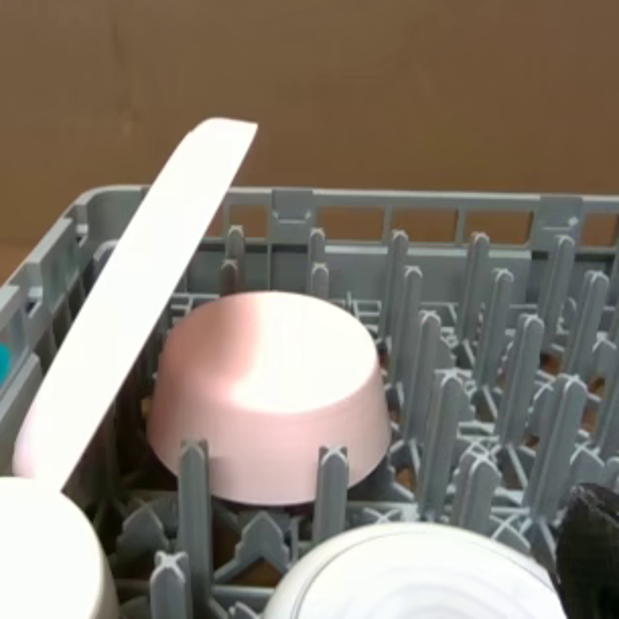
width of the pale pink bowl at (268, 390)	10 cm
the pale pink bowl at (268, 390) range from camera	27 cm
